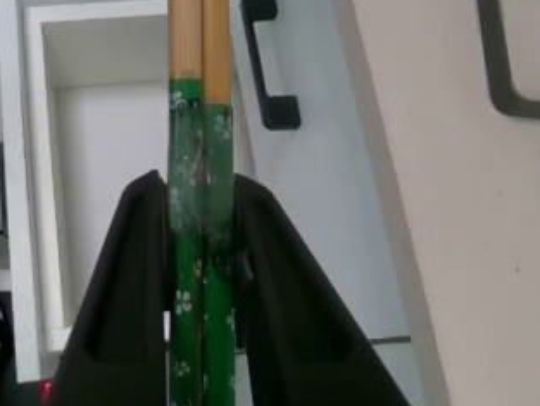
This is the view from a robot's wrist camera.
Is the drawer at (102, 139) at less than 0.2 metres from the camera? no
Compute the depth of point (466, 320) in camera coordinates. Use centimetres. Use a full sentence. Relative to the camera, point (466, 320) sits at a depth of 21.7 centimetres.
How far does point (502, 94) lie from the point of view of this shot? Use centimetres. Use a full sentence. Point (502, 94) lies at roughly 24.1 centimetres from the camera.
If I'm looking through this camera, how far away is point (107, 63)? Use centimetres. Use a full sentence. Point (107, 63) sits 57.7 centimetres from the camera.
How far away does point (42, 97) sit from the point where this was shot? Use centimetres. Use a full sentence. From the viewpoint of this photo, point (42, 97) is 46.9 centimetres away.
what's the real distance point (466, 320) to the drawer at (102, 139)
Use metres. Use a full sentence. The vector from point (466, 320) to the drawer at (102, 139) has a length of 0.473 metres.
